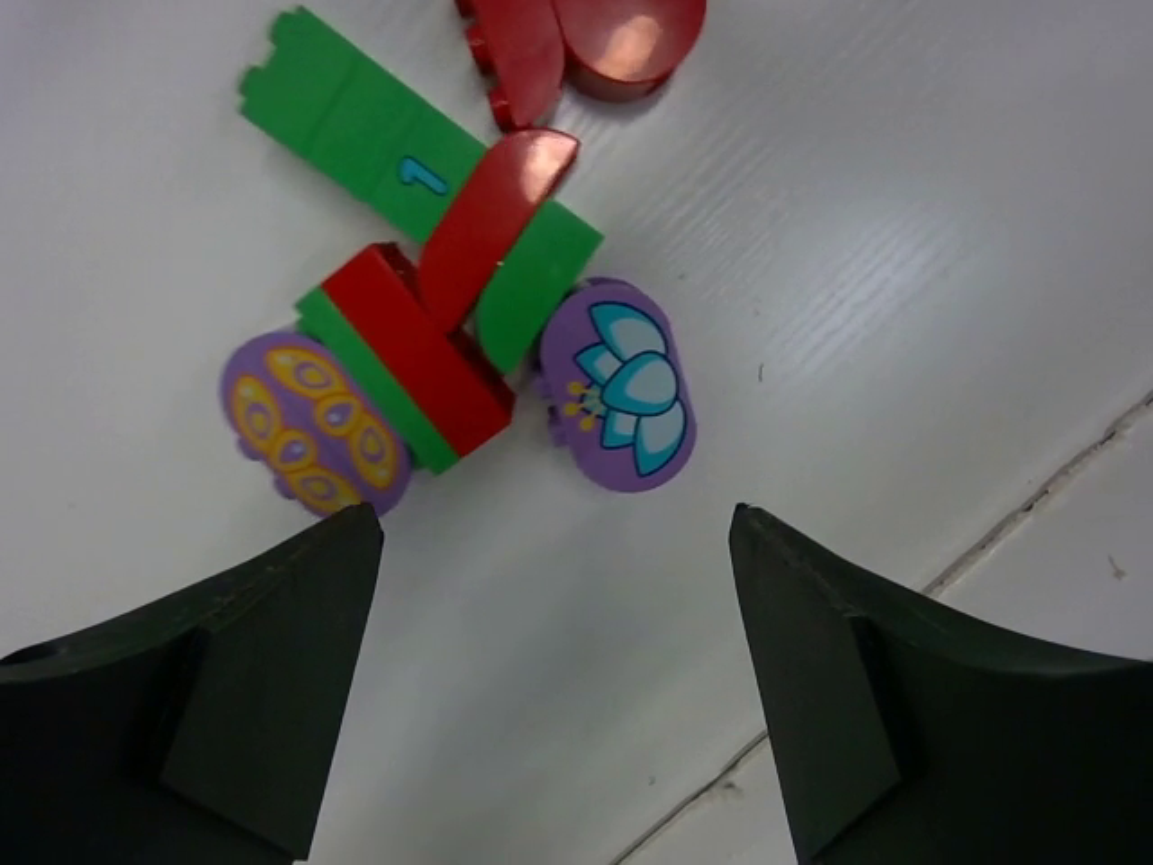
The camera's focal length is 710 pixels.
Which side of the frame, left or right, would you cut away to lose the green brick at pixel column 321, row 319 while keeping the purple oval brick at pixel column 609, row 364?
left
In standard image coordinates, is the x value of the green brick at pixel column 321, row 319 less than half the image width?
yes
